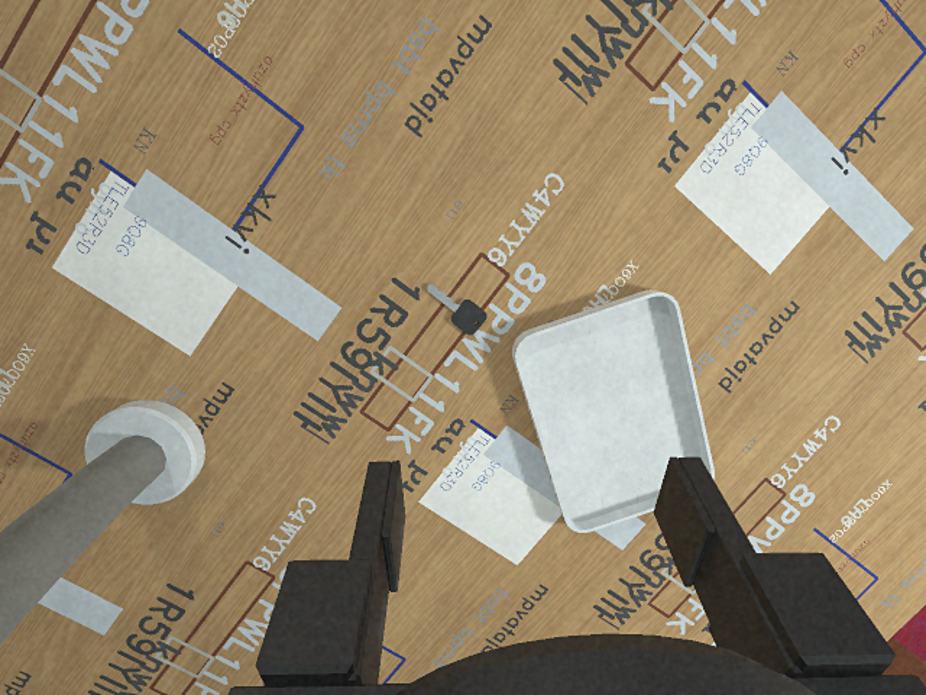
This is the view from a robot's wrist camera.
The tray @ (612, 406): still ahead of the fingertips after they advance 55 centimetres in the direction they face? No
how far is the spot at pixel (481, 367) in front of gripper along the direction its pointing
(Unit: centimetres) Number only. 27.2
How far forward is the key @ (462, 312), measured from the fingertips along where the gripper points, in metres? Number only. 0.283
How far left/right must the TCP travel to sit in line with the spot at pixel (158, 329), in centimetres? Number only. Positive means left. 26.9
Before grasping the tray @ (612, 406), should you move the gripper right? Yes
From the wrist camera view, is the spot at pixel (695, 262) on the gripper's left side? No
